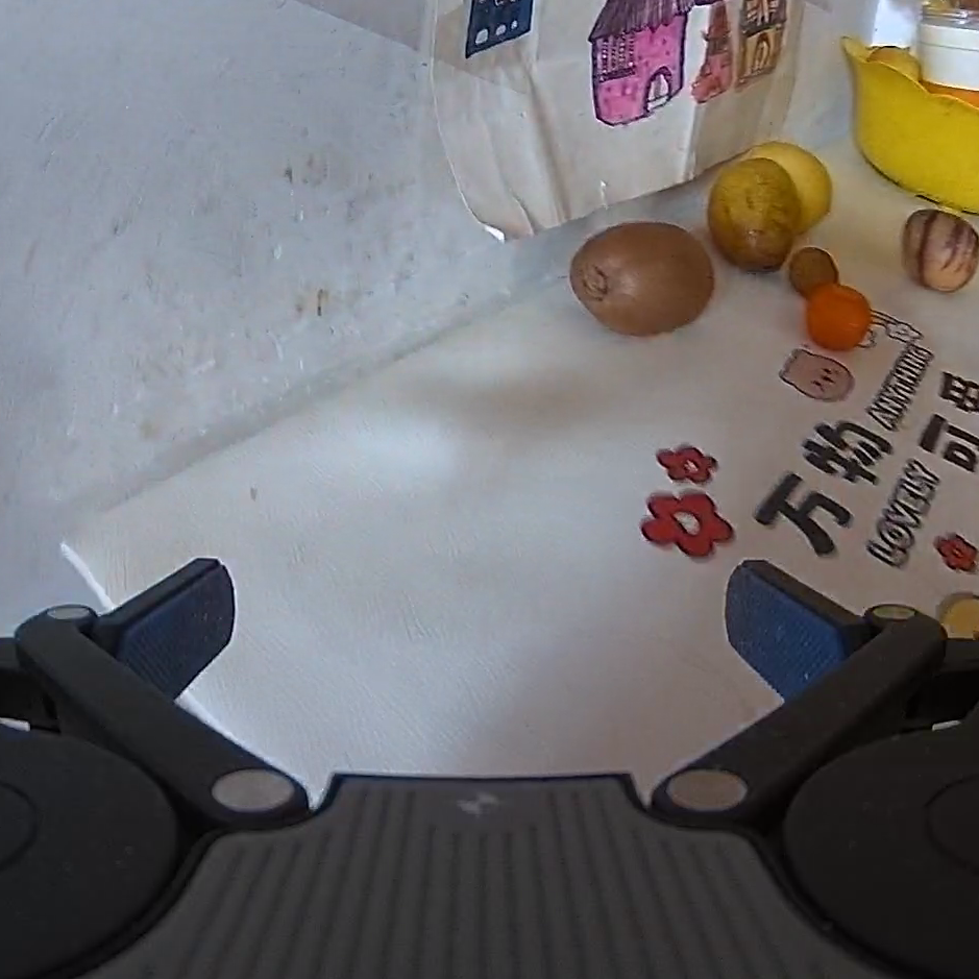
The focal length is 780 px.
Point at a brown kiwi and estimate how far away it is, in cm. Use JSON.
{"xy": [642, 279], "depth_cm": 30.9}
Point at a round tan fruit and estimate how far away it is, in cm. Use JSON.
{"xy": [938, 241], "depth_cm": 38.1}
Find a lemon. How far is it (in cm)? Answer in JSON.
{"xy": [805, 171], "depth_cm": 42.0}
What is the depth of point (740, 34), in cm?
39.5
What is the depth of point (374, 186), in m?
0.265
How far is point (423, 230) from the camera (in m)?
0.291
